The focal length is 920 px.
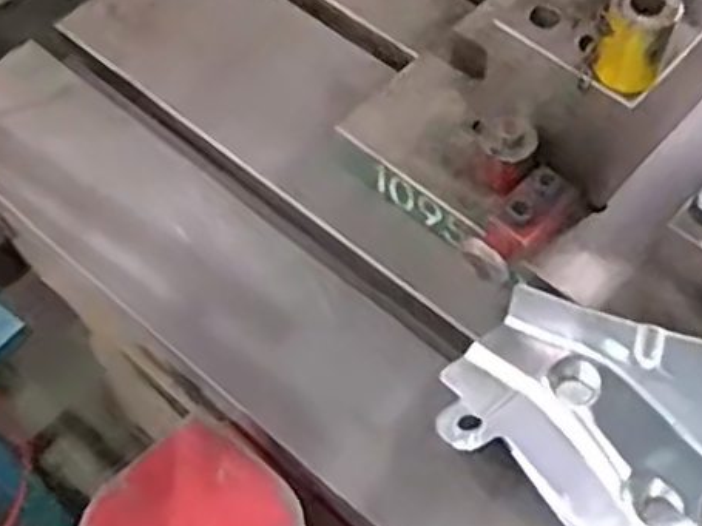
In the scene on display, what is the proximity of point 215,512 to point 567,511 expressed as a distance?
209mm

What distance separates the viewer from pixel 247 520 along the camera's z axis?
56.8 centimetres

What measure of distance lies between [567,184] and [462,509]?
222 mm

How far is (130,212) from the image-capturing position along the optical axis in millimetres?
719

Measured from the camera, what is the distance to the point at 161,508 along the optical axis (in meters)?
0.56

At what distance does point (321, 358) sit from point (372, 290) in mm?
61

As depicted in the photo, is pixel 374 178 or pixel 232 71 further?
pixel 232 71

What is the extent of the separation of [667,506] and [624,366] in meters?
0.09

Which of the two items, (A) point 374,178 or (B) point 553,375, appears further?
(A) point 374,178

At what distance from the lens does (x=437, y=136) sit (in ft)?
2.19

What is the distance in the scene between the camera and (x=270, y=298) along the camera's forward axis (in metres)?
0.68

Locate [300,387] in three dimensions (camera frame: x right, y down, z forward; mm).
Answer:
(-33, 85, 638)

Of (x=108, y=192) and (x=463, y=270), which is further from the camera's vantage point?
(x=108, y=192)

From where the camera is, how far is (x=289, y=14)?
0.77m

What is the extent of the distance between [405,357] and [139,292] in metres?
0.21

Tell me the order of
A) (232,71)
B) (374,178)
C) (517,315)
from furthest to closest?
(232,71) > (374,178) > (517,315)

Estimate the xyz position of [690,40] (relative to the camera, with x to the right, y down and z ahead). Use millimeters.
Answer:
(213, -139, 561)

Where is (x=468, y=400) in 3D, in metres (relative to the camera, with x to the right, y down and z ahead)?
(0.075, 0.086, 0.579)

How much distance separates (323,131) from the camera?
69.2 cm

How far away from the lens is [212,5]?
29.97 inches

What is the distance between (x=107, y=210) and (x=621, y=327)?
1.291ft

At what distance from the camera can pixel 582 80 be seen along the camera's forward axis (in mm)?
553

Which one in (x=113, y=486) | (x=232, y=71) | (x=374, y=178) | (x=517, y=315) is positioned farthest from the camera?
(x=232, y=71)
